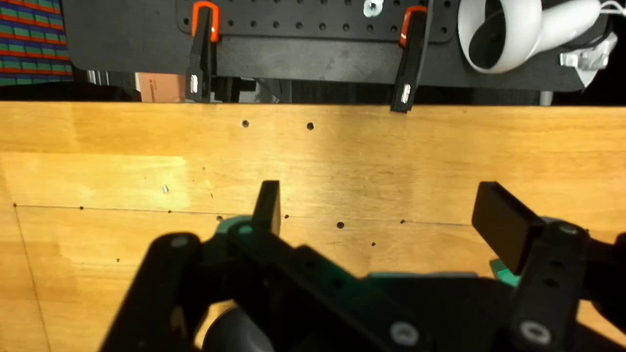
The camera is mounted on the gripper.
**How far is the spot at [208, 43] from me, looking through this camera?**
421 mm

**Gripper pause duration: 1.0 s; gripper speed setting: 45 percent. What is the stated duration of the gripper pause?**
1.0 s

**Is the white controller at pixel [508, 35] set back farther from the camera than the spot at pixel [237, 332]? True or false?**
False

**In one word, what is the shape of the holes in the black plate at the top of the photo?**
Round

**distance from camera to the spot at pixel [313, 58]?**
435 mm

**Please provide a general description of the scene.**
A black gripper is positioned above a light wooden surface marked with several small dark holes. Beyond the wood is a dark surface holding a black perforated plate, two clamps with orange parts, and a white device with a ring.

**Compare the depth of the spot at [447, 194] and the spot at [90, 85]. Which is farther?**
The spot at [90, 85]

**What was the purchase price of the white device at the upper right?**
The photo cannot show that.

